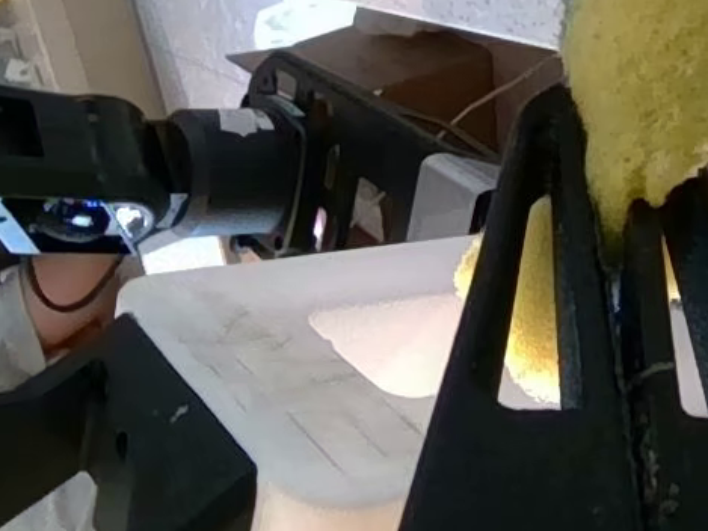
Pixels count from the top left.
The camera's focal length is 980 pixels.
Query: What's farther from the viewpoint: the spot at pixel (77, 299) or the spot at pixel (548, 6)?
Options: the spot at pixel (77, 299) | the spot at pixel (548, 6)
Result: the spot at pixel (77, 299)
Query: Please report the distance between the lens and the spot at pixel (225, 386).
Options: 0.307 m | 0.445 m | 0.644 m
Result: 0.307 m
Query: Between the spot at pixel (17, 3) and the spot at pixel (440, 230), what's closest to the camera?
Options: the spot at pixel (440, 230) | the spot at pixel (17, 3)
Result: the spot at pixel (440, 230)
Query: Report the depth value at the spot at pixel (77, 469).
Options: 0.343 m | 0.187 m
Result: 0.343 m
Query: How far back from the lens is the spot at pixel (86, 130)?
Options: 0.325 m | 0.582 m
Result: 0.582 m
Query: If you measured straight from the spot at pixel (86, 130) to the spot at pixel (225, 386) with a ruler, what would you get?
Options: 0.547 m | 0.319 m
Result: 0.319 m
